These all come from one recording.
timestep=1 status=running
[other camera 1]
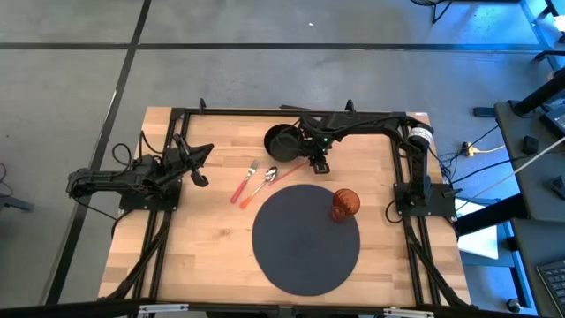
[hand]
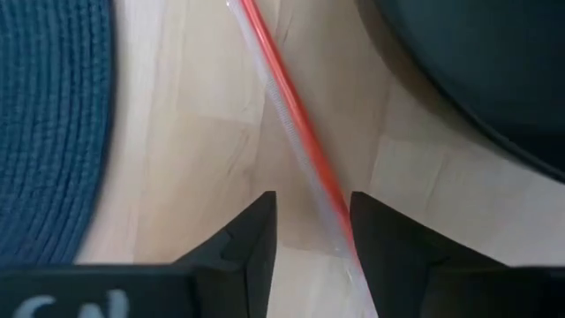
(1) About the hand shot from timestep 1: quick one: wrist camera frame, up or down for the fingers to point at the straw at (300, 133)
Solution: up
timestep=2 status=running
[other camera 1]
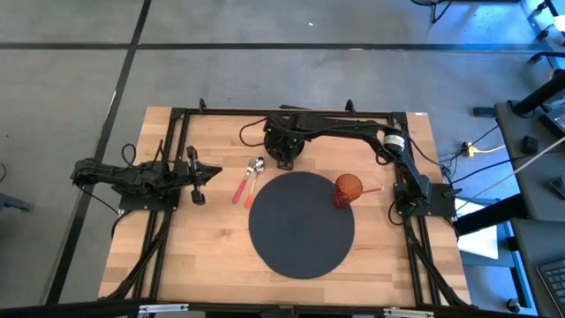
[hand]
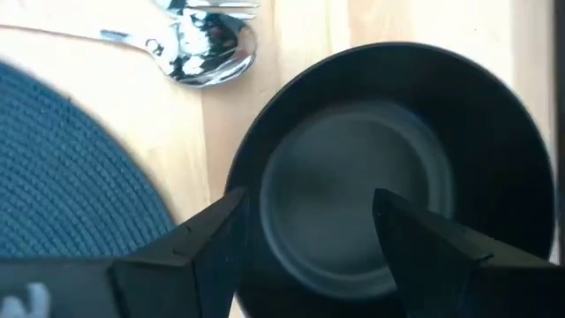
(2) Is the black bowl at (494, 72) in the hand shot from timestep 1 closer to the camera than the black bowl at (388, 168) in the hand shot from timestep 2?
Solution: yes
